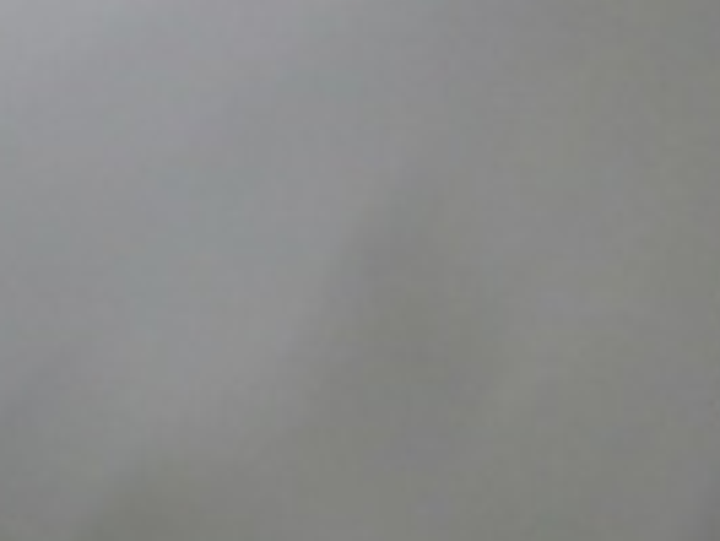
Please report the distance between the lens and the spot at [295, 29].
~175 mm
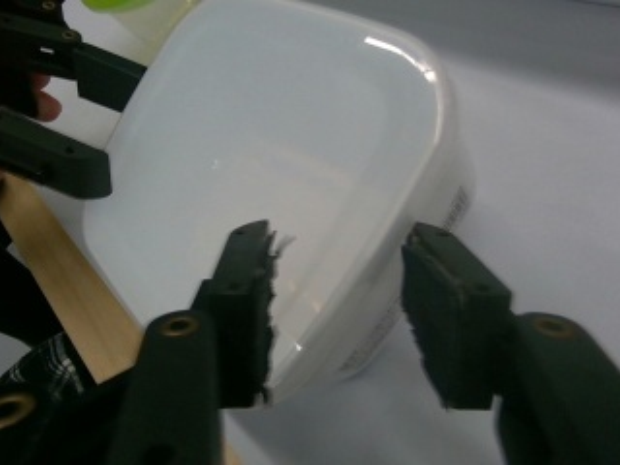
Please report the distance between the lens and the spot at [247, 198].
~121 mm
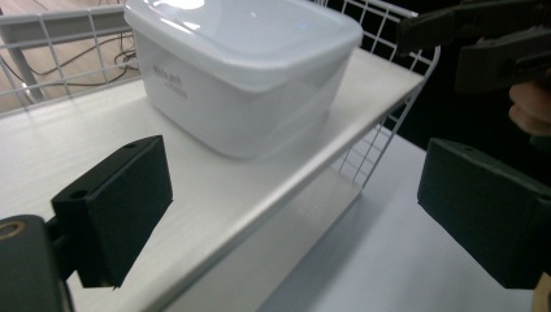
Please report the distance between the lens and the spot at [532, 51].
~134 mm
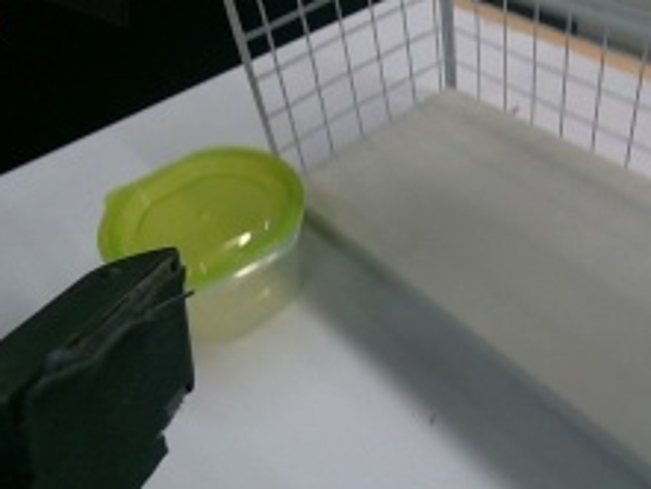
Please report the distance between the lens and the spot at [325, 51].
~563 mm
